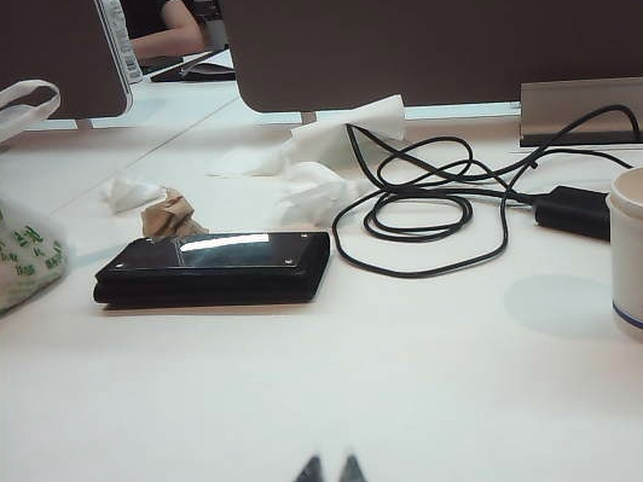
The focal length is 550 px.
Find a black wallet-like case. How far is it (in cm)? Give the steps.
Location: (214, 266)
Endpoints: (96, 274), (327, 265)
Apparent size = √((327 − 96)² + (274 − 265)²) = 231 px
Physical size ≈ 18.2 cm
Depth = focal length × physical size / apparent size = 550 × 18.2 / 231 = 43.3 cm
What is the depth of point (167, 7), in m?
1.670
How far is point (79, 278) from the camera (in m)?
0.490
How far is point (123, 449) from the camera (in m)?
0.310
